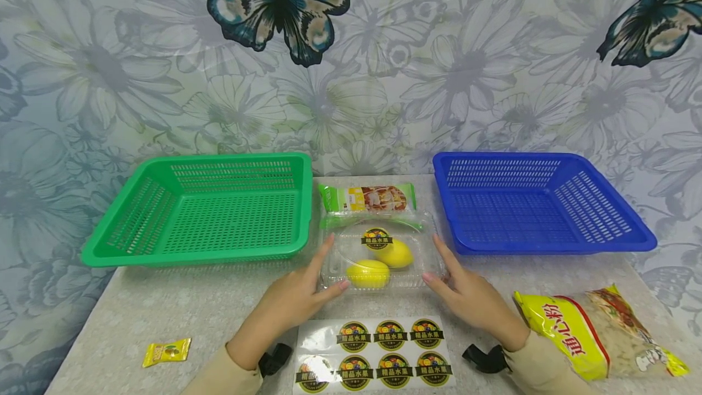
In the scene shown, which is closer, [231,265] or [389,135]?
[231,265]

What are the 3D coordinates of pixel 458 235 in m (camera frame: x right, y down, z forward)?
(0.224, 0.089, 0.545)

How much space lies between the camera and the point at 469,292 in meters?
0.38

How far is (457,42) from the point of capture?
412 mm

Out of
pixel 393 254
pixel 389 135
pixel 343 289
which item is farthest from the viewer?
pixel 389 135

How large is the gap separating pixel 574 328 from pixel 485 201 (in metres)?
0.31

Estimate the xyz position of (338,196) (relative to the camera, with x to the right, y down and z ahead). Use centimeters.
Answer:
(-2.7, -0.3, 57.7)

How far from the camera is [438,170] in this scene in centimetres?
54.4

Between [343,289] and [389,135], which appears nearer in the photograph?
[343,289]

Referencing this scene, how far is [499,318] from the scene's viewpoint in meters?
0.35

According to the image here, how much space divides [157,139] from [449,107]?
602 mm

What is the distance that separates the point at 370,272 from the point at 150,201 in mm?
468

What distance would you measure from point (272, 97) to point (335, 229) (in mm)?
311

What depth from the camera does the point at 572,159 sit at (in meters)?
0.57

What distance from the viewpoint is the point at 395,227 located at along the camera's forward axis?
0.57 metres

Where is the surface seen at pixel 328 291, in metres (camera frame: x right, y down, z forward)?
(-0.033, 0.153, 0.389)

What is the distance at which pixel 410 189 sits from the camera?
61.7 cm

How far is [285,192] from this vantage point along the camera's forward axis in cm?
62.9

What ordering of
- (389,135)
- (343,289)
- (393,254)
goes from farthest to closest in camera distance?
(389,135)
(393,254)
(343,289)

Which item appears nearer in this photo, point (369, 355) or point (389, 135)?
point (369, 355)

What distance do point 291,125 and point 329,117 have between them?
0.292 feet

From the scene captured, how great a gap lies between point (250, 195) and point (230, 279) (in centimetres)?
21.1

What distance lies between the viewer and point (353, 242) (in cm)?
55.3
